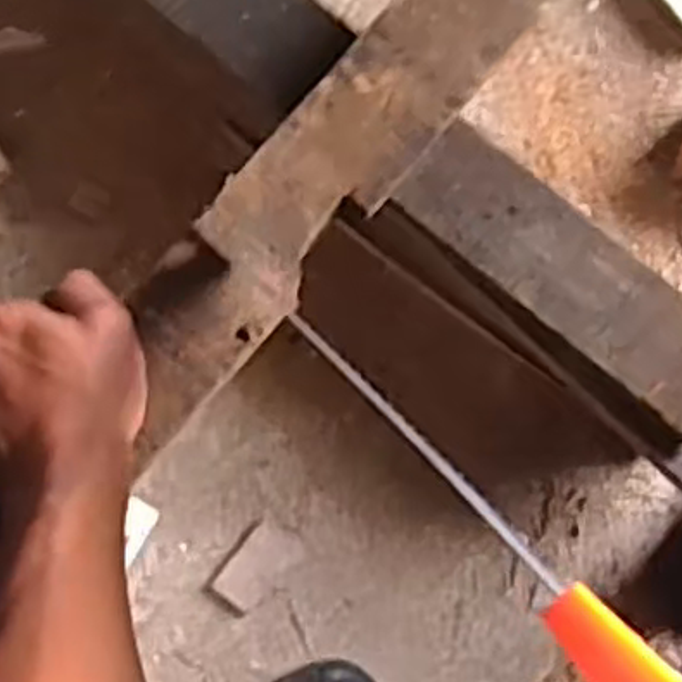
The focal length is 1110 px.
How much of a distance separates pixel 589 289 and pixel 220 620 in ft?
0.98

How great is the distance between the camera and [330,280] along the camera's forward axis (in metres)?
0.70

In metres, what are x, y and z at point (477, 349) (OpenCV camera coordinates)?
(0.087, 0.005, 0.703)

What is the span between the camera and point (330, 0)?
70.7cm

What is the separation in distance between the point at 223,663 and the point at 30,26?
1.325 feet

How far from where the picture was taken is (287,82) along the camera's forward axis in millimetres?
598

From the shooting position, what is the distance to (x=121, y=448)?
19.69 inches

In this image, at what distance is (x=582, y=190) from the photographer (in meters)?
0.71

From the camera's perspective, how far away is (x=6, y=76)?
2.285 feet

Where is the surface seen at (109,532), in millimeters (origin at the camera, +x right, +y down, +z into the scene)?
(-92, 77, 461)

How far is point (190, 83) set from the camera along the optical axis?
0.69 meters

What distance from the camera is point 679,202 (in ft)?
2.34

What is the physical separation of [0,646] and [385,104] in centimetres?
30.5

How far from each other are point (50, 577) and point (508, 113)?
0.43m

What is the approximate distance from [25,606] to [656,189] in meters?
0.48

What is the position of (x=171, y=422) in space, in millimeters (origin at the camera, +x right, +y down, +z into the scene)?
(-80, 39, 546)

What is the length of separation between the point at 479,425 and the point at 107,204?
0.27 metres

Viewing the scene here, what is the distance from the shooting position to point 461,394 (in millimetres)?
709
